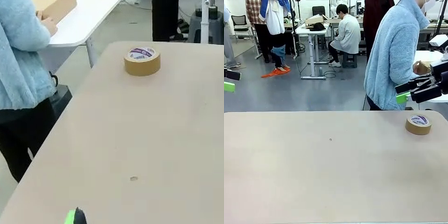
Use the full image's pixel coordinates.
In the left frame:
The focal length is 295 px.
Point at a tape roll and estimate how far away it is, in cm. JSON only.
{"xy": [142, 61], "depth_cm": 84.3}
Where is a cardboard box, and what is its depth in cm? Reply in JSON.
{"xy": [53, 3], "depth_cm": 121.8}
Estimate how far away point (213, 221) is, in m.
0.496
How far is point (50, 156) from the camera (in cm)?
64.4
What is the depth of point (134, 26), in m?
3.311
